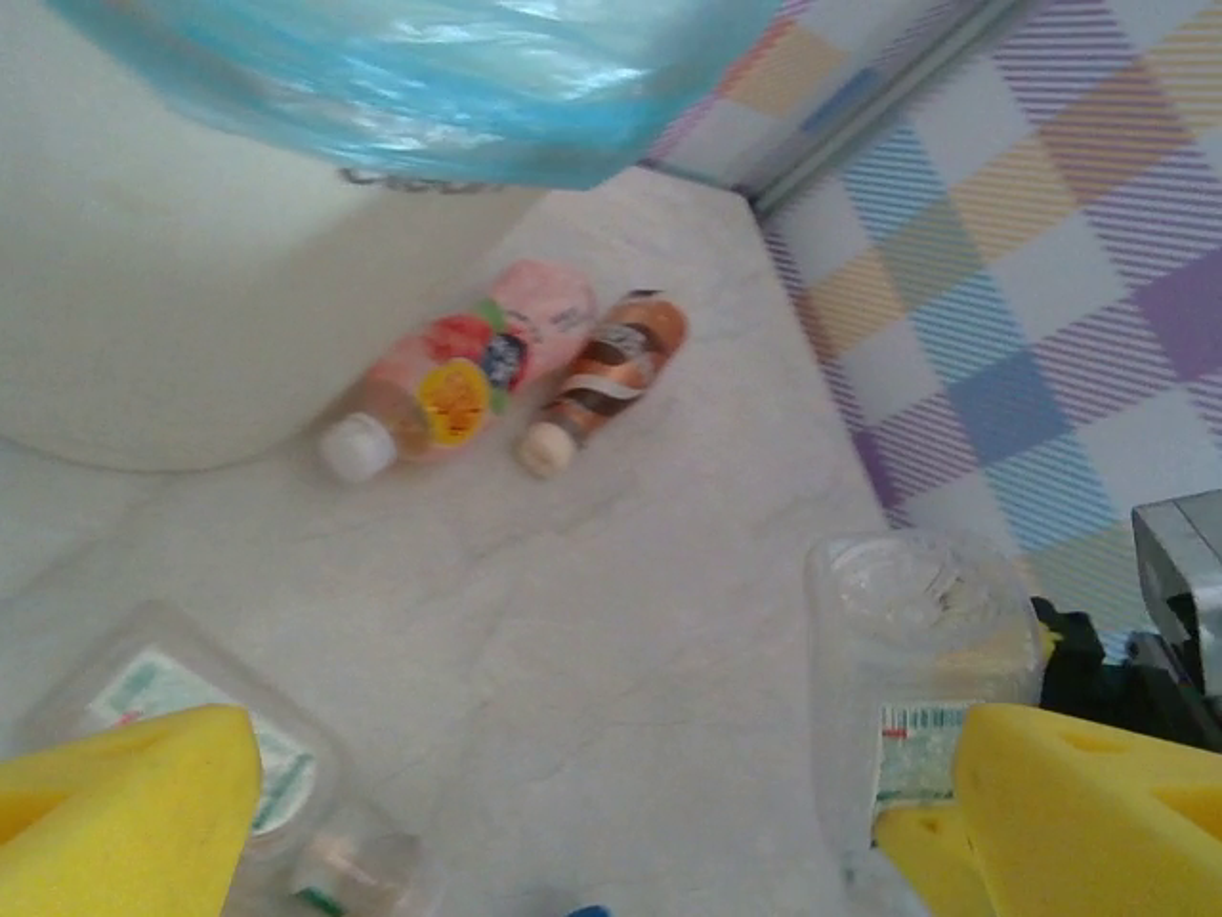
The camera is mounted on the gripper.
Measuring horizontal pixel position from the image's left edge, is the brown bottle at (642, 333) nearer to that edge than the pink bottle at (440, 386)?
Answer: no
A tight bounding box around the pink bottle at (440, 386) must grow to also include the brown bottle at (642, 333). Which side edge has to be pushed outward, the left or right one?
Answer: right
